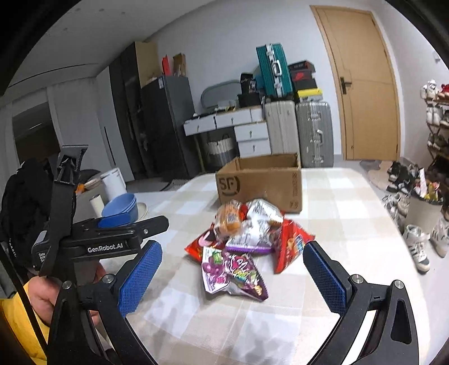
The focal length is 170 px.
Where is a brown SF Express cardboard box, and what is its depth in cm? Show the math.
Pixel: (272, 178)
Edge pixels: (216, 185), (301, 183)
Apparent size = √((301 - 216)² + (185 - 183)²) = 85 px
Real size ≈ 21.2 cm
Distance from the camera = focal length · real size / apparent size = 170 · 21.2 / 85 = 42.4 cm
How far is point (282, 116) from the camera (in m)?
1.72
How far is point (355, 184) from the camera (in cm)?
46.7
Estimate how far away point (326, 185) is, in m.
0.50
